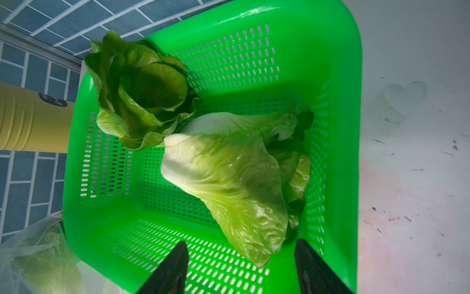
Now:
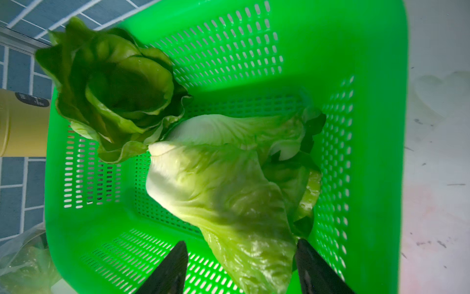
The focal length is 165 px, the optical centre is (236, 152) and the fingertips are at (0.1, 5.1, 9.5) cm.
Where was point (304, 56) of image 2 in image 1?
[296, 66]
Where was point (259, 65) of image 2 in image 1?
[260, 73]
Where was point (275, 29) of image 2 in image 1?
[273, 45]
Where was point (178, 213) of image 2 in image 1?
[193, 190]
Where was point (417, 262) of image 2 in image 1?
[389, 235]
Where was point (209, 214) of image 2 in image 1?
[220, 188]
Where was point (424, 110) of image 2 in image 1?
[392, 111]
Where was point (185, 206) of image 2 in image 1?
[200, 183]
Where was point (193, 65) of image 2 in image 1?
[204, 72]
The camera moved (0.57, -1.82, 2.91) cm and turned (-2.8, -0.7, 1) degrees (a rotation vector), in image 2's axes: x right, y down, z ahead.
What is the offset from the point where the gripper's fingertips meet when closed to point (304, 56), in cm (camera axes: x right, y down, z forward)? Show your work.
Same point in image 1: (296, 66)
Lens distortion: small
With the camera's turn undone = (296, 66) rotated by (2.8, 0.7, -1) degrees = (298, 54)
Parallax in x = 298 - 304 = -6 px, too small to triangulate
Depth ≈ 13.6 cm
Right of the camera ≈ 5.5 cm
Down from the camera ≈ -7.4 cm
From the fingertips = (right, down, depth) - fingertips = (5.5, -7.4, 13.6) - (0.1, 5.1, 9.5) = (5.4, -12.5, 4.1) cm
Is that point where the fingertips would close? no
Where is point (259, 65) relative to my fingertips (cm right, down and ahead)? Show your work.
Same point in image 1: (260, 73)
Lens distortion: small
With the camera's turn undone = (260, 73) rotated by (2.8, 0.7, -1) degrees = (261, 62)
Parallax in y = 62 - 65 = -3 px, too small to triangulate
Depth ≈ 15.9 cm
Right of the camera ≈ 2.2 cm
Down from the camera ≈ -7.8 cm
From the fingertips = (right, down, depth) - fingertips = (2.2, -7.8, 15.9) - (0.1, 5.1, 9.5) = (2.1, -12.9, 6.4) cm
Is that point where the fingertips would close? no
